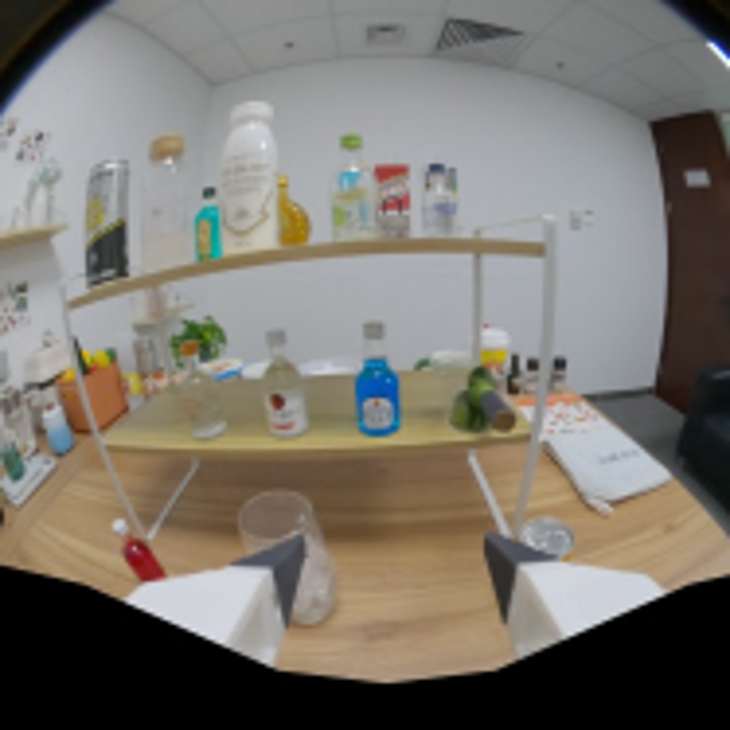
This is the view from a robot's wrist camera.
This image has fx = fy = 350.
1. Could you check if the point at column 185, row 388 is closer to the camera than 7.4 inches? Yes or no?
No.
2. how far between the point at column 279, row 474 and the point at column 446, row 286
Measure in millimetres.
1783 millimetres or so.
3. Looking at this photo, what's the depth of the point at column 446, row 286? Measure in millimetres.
I'd estimate 2041 millimetres.
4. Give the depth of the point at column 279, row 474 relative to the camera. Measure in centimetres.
I'd estimate 51.7 centimetres.
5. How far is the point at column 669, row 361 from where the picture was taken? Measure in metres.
2.009 metres.
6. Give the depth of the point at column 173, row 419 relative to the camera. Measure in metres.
Depth: 0.360 metres.
